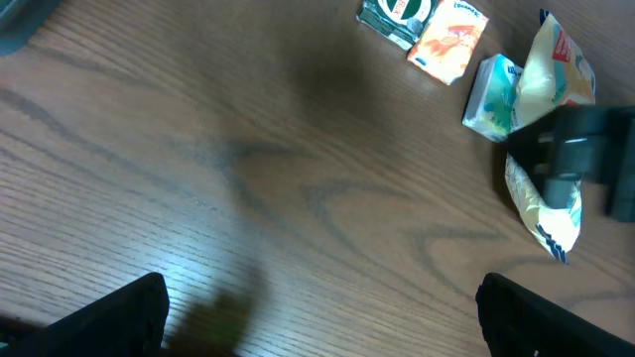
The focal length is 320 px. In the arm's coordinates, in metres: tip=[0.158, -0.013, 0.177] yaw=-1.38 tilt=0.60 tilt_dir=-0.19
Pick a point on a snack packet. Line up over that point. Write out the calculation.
Snack packet: at (442, 51)
Where the gripper would land: (264, 238)
Offset right in the image ≈ 0.158 m
Offset up in the image ≈ 0.174 m
Image right, in the arm's axes = (cos(yaw), sin(yaw)) = (cos(-1.38), sin(-1.38)) = (0.190, -0.982)
Image up, in the arm's axes = (-sin(yaw), cos(yaw)) = (0.982, 0.190)
Move = offset right × image right + offset up × image up = 0.158 × (0.190, -0.982) + 0.174 × (0.982, 0.190) = (0.201, -0.122) m
New position = tip + move = (0.158, -0.013) + (0.201, -0.122) = (0.359, -0.135) m
Distance to move = √(0.201² + (-0.122)²) = 0.235 m
Already lined up (within 0.02 m)? 0.235 ≥ 0.02, so no
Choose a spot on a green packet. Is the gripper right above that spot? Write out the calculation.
Green packet: at (398, 18)
Where the gripper would land: (264, 238)
Offset right in the image ≈ 0.112 m
Offset up in the image ≈ 0.197 m
Image right, in the arm's axes = (cos(yaw), sin(yaw)) = (cos(-1.38), sin(-1.38)) = (0.190, -0.982)
Image up, in the arm's axes = (-sin(yaw), cos(yaw)) = (0.982, 0.190)
Move = offset right × image right + offset up × image up = 0.112 × (0.190, -0.982) + 0.197 × (0.982, 0.190) = (0.215, -0.073) m
New position = tip + move = (0.158, -0.013) + (0.215, -0.073) = (0.373, -0.086) m
Distance to move = √(0.215² + (-0.073)²) = 0.227 m
Lined up (within 0.02 m)? 0.227 ≥ 0.02, so no
